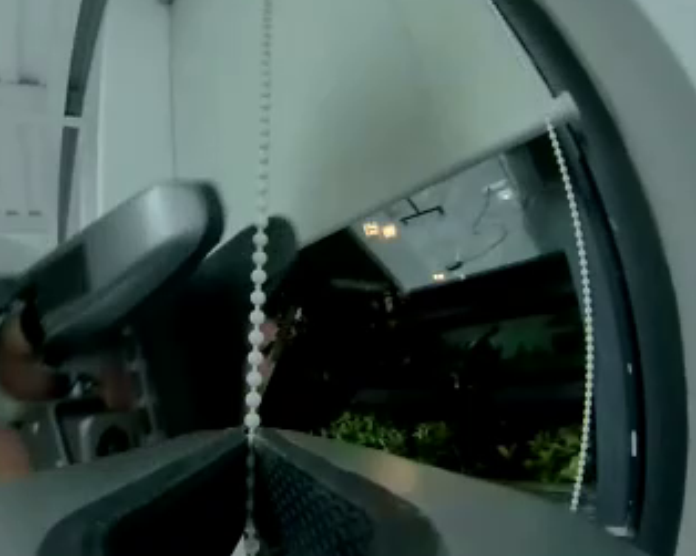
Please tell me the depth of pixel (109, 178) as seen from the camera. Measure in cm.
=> 63.0
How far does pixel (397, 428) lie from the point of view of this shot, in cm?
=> 94.9
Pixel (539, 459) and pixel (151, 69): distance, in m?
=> 1.373
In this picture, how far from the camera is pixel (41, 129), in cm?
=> 147.9
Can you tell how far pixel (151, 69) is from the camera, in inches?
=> 30.6
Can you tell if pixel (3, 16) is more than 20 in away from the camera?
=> Yes
